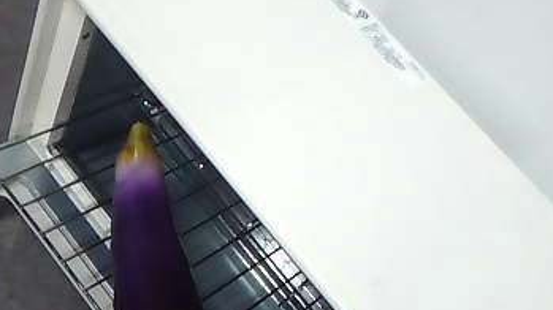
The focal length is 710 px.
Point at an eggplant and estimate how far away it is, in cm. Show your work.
Pixel: (157, 282)
Endpoints: (115, 283), (187, 264)
Size in the image = √((187 - 115)² + (283 - 264)²) = 74 px
True size ≈ 4.2 cm
Distance from the camera = focal length × true size / size in the image = 710 × 4.2 / 74 = 40.3 cm
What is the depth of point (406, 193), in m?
0.431
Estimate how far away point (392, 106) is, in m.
0.476
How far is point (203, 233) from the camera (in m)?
0.573
